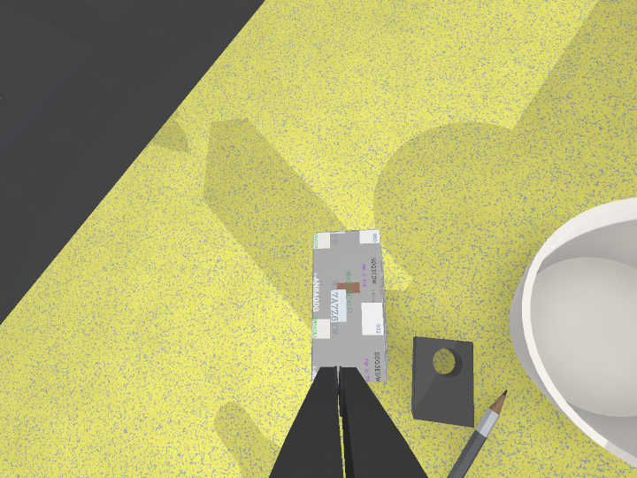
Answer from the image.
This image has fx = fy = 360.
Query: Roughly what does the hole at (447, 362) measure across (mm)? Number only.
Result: 22
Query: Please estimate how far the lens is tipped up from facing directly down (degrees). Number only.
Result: 20
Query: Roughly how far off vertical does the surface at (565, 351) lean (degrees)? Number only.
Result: 90
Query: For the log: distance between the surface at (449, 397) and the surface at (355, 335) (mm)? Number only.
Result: 119
